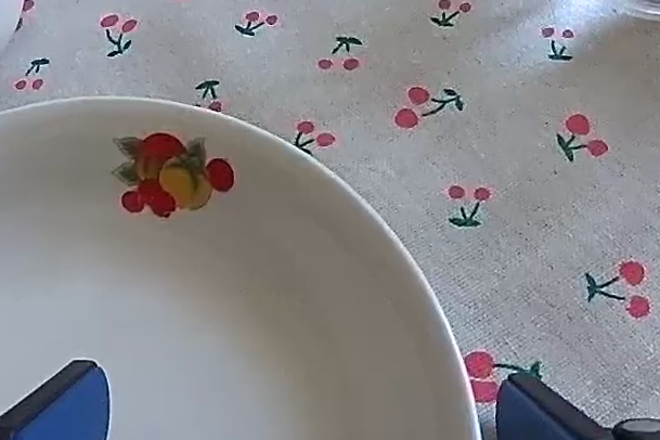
Facing the same way as the lens, would the fruit motif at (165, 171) be off to your right or left?
left
If this image were displayed normally, would the fruit motif show up on the left or right half?
left
